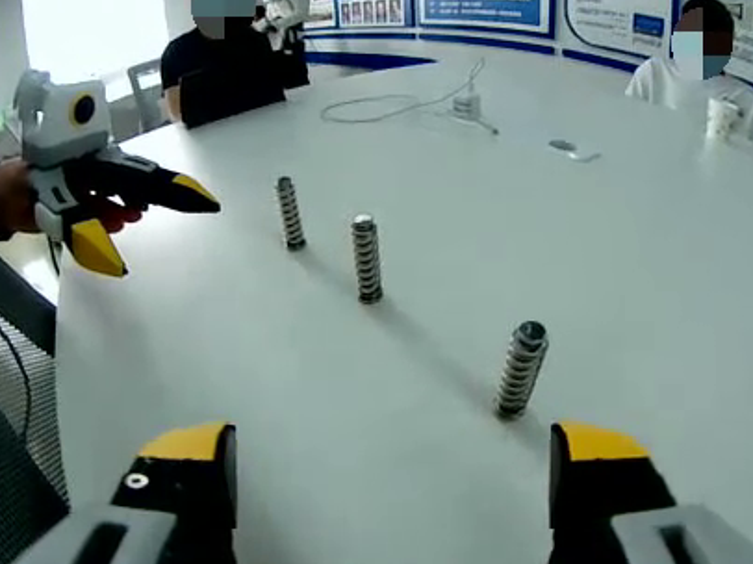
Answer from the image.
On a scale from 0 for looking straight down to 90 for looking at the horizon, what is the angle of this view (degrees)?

51°

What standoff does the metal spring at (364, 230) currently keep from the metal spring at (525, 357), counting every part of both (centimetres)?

10.2 centimetres

